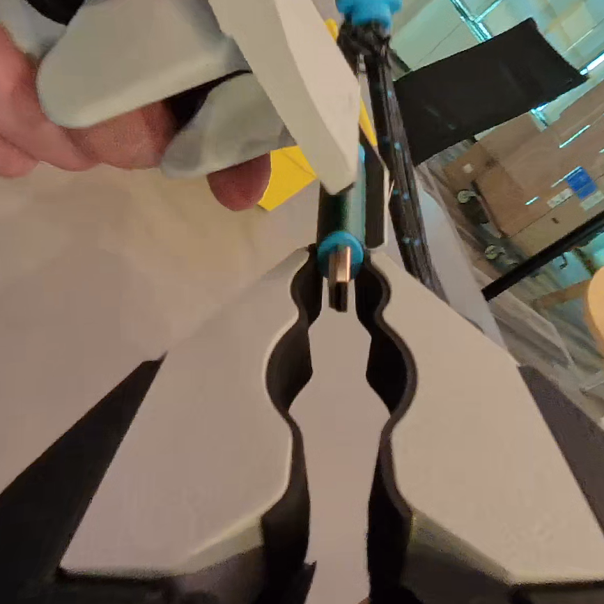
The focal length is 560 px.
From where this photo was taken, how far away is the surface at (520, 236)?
390.8 cm.
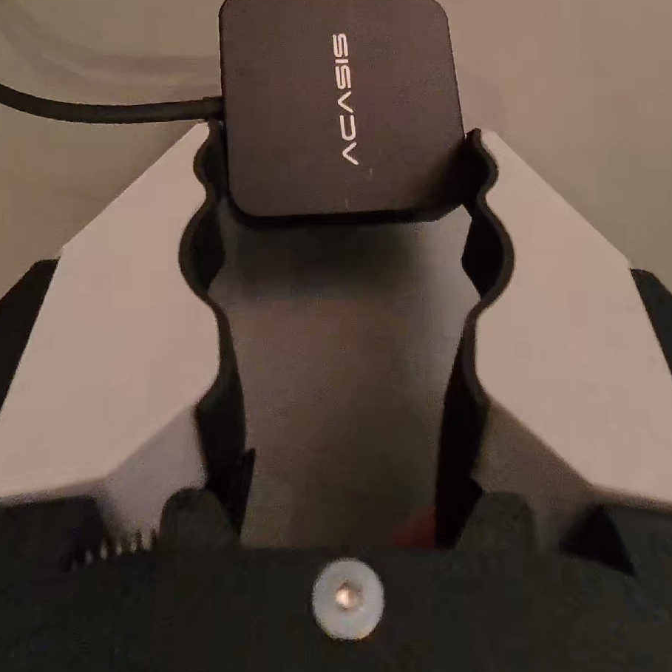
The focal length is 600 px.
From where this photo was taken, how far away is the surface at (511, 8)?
18.7 cm.
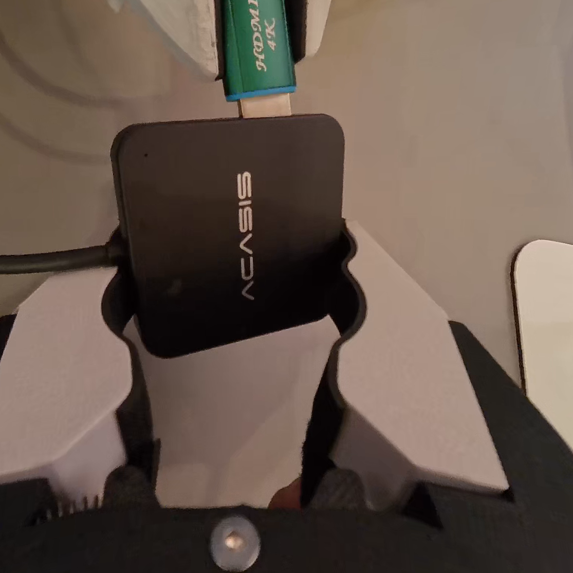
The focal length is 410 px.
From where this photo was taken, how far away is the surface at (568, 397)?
28.2 cm.
